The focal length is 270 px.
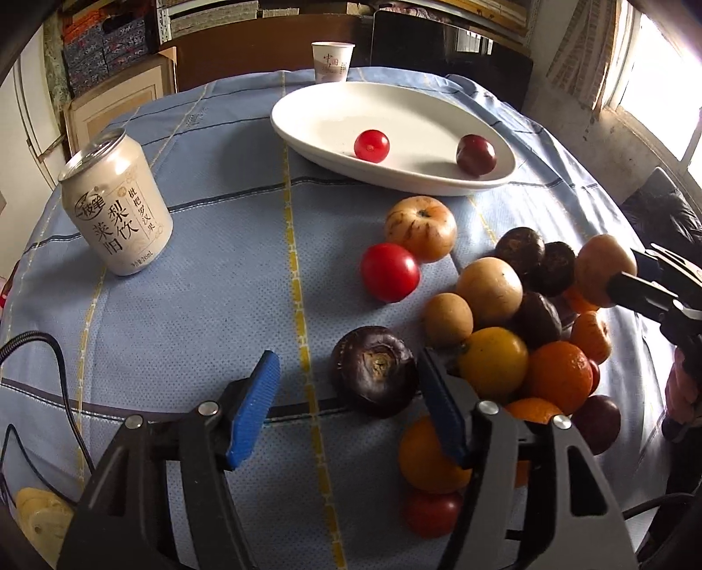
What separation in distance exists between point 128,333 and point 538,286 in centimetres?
27.5

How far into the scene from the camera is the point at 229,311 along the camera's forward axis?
0.142 metres

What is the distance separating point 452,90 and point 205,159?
52.7 cm

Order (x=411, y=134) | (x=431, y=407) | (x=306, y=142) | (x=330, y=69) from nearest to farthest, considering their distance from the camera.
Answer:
(x=431, y=407) < (x=306, y=142) < (x=411, y=134) < (x=330, y=69)

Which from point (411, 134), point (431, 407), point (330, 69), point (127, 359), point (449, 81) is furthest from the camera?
point (449, 81)

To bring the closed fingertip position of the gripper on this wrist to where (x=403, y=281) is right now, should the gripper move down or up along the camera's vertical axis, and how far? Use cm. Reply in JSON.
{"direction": "up", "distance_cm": 3.9}

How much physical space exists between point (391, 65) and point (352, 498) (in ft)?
4.464

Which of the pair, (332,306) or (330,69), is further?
(330,69)

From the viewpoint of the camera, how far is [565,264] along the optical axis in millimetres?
144

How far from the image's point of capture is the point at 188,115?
0.979 feet

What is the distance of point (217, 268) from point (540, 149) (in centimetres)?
50.5

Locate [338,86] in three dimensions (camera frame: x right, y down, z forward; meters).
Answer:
(-0.012, -0.265, 0.280)

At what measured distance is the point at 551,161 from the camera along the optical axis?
310 mm

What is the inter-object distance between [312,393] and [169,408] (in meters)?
0.079

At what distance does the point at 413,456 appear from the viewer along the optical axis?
87 millimetres

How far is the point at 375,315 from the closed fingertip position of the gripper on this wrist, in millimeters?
32

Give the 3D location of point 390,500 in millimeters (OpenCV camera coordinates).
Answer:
(20, 98, 95)

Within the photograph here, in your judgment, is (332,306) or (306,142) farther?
(306,142)

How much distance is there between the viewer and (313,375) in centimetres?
12.9

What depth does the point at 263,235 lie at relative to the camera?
0.568ft

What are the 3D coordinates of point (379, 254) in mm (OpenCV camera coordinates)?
(17, -18, 137)

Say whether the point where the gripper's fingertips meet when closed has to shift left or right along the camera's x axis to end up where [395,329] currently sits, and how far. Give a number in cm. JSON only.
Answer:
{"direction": "right", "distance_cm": 2.7}

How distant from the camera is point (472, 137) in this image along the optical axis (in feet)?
0.656

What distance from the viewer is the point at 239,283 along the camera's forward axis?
153 mm

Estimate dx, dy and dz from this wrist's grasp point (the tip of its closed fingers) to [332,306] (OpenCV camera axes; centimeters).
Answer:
(-0.8, -2.5, 1.9)

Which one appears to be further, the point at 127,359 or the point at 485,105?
the point at 485,105
